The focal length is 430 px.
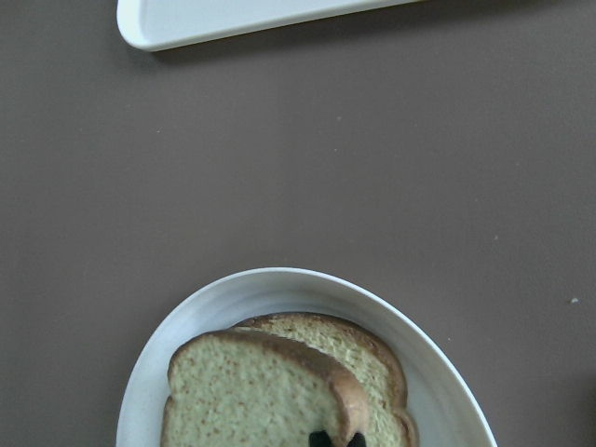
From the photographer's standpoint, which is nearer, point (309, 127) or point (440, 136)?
point (440, 136)

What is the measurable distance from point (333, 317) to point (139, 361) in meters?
0.12

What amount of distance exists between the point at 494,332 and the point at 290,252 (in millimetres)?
111

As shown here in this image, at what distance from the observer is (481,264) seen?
0.20m

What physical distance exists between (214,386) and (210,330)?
0.06 metres

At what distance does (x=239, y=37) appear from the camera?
276 mm

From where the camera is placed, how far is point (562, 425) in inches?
7.18

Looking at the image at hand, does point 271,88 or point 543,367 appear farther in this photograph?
point 271,88

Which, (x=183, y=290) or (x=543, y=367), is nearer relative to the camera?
(x=543, y=367)

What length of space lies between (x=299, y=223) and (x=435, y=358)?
0.332ft

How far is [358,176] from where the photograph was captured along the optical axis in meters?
0.23

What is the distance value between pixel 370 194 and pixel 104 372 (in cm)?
21.3

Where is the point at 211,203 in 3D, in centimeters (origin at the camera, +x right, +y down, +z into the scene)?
(-5.5, -1.2, 26.9)

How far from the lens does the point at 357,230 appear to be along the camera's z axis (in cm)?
22.9

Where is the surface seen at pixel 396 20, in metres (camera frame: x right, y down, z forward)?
(0.053, -0.110, 0.234)

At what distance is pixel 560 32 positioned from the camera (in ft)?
0.66

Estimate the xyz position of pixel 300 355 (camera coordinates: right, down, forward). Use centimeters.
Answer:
(0.0, 5.2, 16.7)

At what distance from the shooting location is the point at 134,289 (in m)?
0.29

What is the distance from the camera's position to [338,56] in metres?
0.25

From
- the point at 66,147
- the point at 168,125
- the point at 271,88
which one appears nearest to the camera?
the point at 271,88

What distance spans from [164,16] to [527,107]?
0.798 feet

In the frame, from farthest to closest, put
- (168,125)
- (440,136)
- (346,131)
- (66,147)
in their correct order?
(66,147)
(168,125)
(346,131)
(440,136)

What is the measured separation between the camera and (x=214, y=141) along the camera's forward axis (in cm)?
27.4
